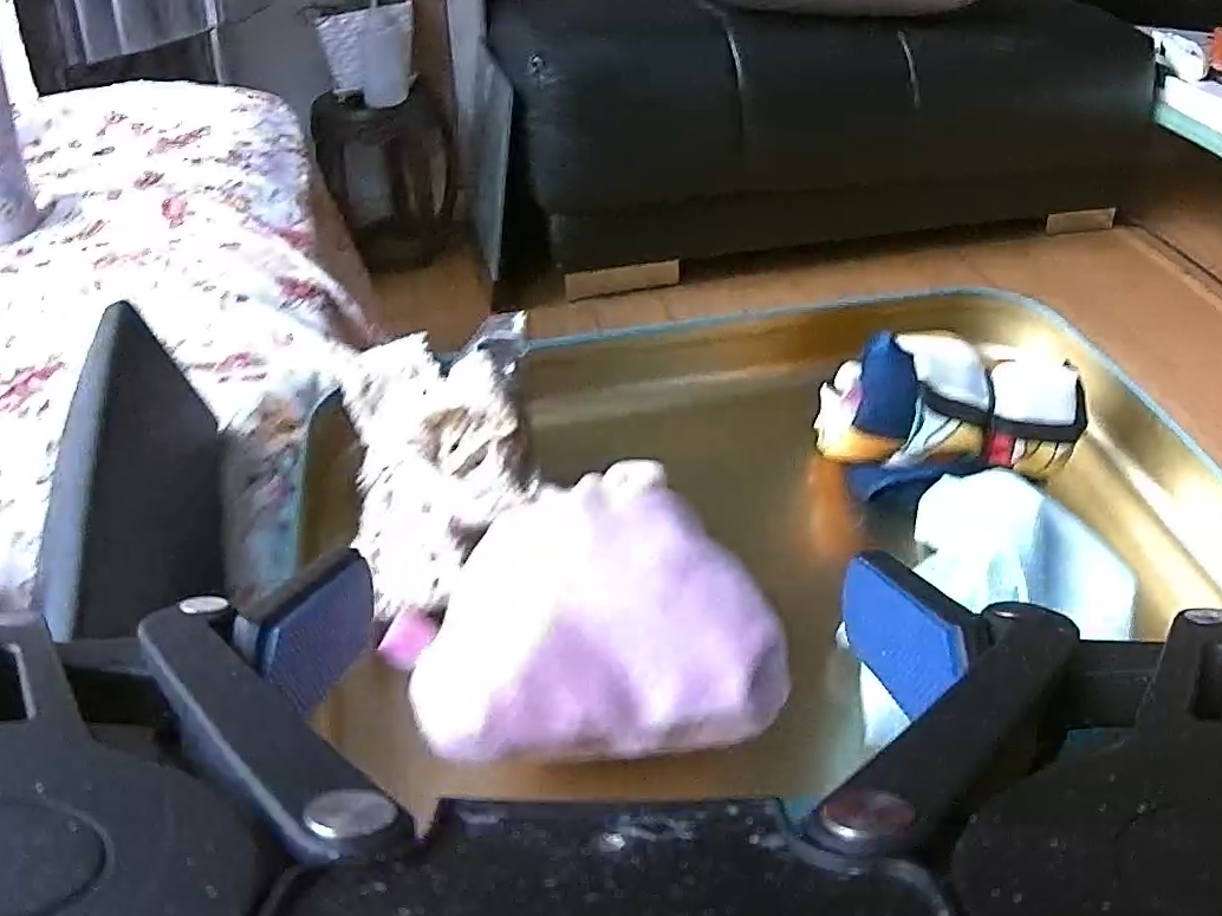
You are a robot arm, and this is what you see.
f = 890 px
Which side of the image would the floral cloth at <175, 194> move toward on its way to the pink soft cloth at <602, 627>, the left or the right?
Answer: right
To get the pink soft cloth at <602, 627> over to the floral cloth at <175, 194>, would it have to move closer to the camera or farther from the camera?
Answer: farther
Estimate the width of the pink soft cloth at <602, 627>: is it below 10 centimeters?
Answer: Yes.
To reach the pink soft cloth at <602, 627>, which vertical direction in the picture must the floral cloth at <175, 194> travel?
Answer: down
